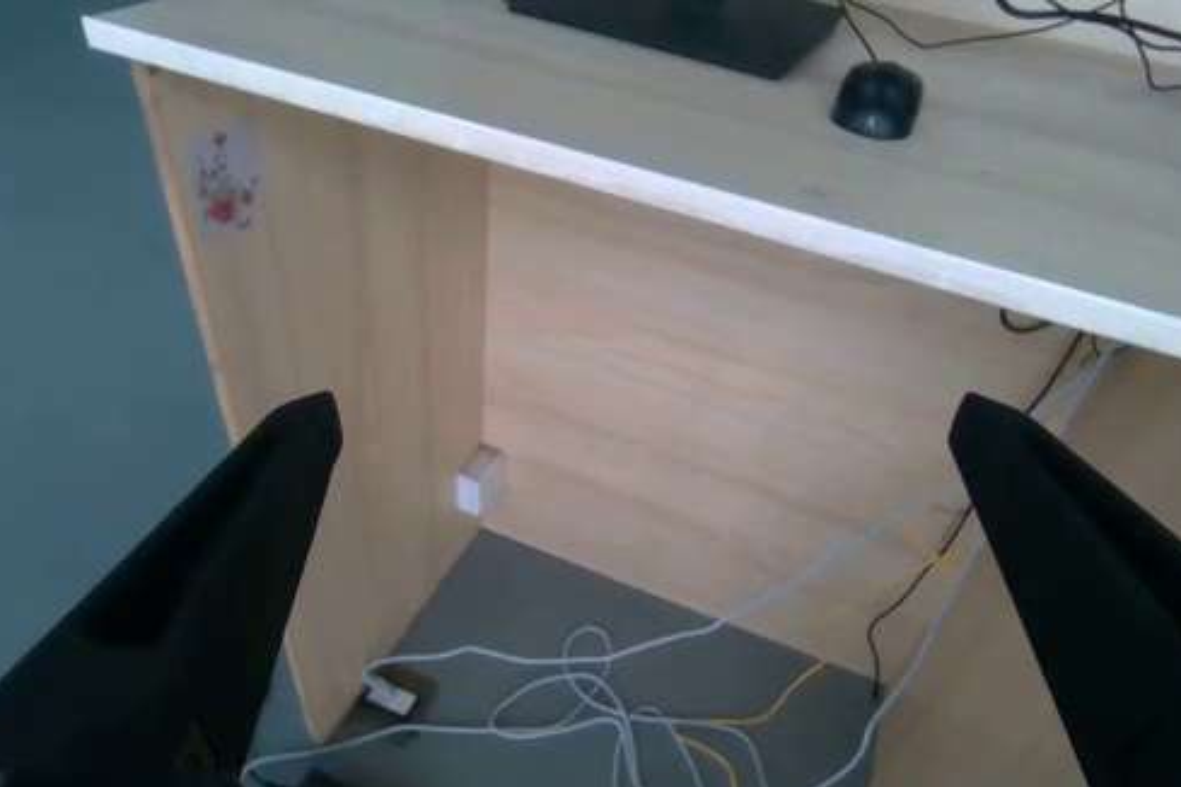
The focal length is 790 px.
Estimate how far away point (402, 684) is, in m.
1.250
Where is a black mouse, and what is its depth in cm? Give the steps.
Location: (880, 88)
Edge pixels: (841, 87), (916, 112)
Apparent span = sqrt((916 - 841)**2 + (112 - 87)**2) = 79 px
True span ~ 4.9 cm
Distance = focal length * true span / apparent span = 790 * 4.9 / 79 = 49.0 cm
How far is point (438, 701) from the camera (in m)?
1.237
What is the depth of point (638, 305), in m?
1.043
